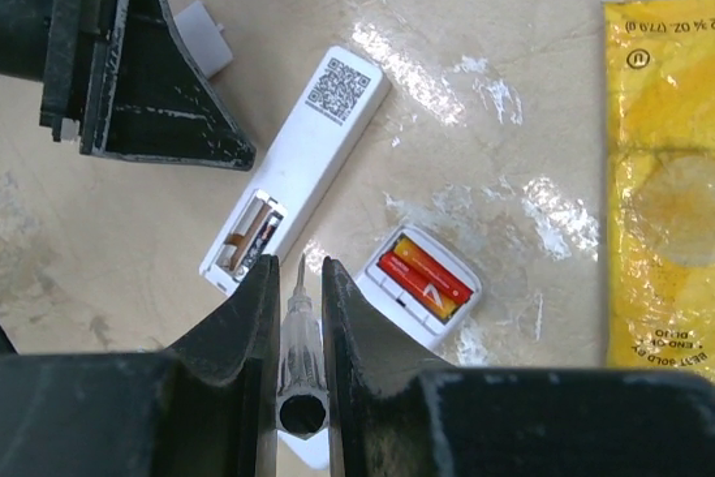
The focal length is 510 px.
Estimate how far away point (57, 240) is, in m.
0.36
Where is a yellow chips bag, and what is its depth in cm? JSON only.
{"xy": [660, 29], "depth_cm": 22.2}
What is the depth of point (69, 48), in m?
0.20
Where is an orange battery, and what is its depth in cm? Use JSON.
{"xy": [406, 248], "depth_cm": 25.8}
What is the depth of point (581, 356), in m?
0.24
